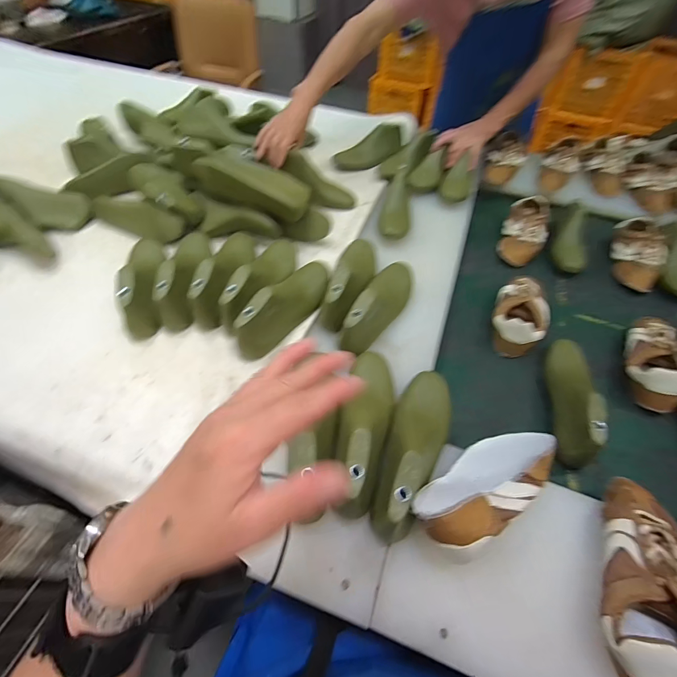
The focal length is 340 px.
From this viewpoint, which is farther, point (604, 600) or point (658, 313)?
point (658, 313)

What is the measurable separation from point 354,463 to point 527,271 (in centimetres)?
67.0

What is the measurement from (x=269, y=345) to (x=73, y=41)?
255.9 centimetres

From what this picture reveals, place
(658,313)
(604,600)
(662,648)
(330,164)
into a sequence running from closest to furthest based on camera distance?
(662,648)
(604,600)
(658,313)
(330,164)

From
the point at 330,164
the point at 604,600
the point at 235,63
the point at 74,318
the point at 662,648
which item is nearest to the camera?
the point at 662,648

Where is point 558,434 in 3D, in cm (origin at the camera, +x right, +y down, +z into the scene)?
(35.7, 15.6, 55.6)

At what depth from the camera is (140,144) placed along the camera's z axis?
102.2 cm

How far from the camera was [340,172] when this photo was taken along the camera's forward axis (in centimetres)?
100.6

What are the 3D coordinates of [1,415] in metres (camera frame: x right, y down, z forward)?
(-0.501, 0.114, 0.510)

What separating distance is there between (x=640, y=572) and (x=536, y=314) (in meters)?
0.439

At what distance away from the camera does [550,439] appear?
48.0 cm

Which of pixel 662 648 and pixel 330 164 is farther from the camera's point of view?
pixel 330 164

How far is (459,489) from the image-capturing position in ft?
1.365

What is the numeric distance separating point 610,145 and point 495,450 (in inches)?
49.45

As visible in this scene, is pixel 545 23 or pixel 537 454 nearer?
pixel 537 454

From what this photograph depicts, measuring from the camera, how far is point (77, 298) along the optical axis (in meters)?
0.667

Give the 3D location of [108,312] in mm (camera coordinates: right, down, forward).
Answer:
(-428, -48, 640)

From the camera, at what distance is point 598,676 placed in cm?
36.6

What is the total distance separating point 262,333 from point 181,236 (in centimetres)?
35.5

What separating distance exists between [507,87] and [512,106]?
14.3cm

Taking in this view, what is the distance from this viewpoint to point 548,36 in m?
0.836

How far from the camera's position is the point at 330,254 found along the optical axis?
78.2 cm

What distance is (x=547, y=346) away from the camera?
2.148 feet
